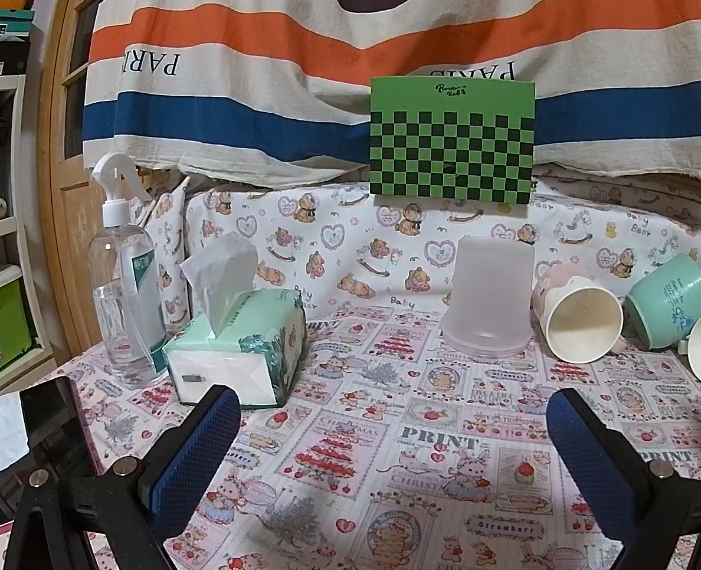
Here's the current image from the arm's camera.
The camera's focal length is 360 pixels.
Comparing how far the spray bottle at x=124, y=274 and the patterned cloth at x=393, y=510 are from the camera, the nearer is the patterned cloth.
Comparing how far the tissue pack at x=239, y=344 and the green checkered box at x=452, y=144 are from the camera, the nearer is the tissue pack.
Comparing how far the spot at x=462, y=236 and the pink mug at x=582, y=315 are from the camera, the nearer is the pink mug at x=582, y=315.
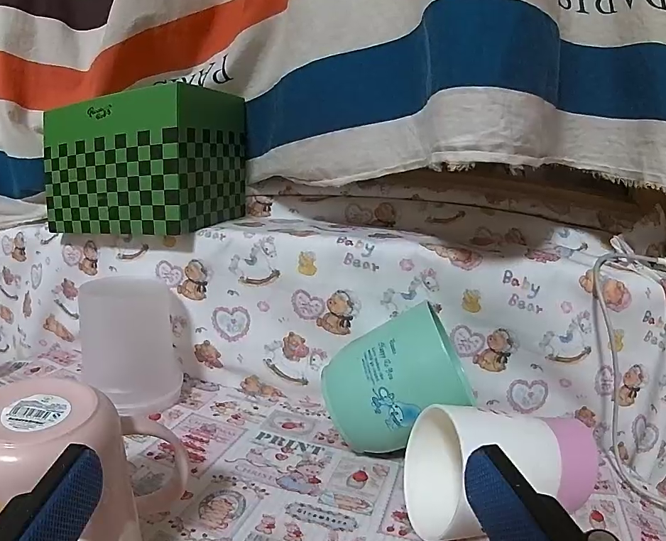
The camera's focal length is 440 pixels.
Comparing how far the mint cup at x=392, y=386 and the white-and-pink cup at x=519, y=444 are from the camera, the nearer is the white-and-pink cup.
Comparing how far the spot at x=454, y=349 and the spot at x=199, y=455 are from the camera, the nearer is the spot at x=199, y=455.
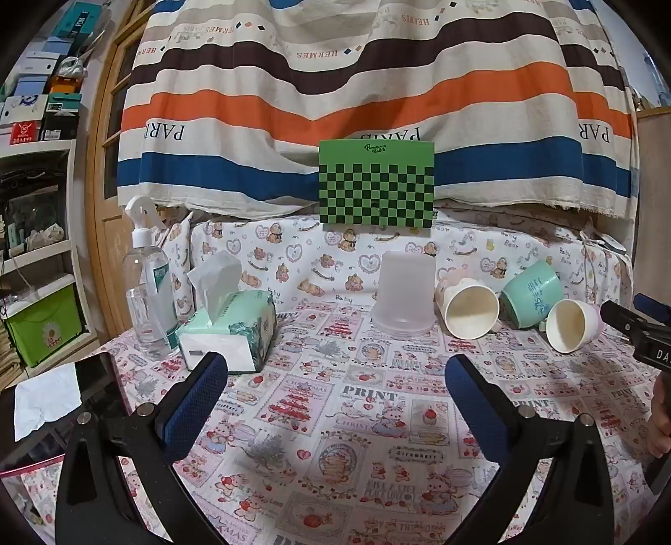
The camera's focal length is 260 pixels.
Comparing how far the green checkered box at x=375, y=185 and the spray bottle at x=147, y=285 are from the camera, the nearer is the spray bottle.
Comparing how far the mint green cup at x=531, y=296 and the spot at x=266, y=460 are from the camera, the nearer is the spot at x=266, y=460.
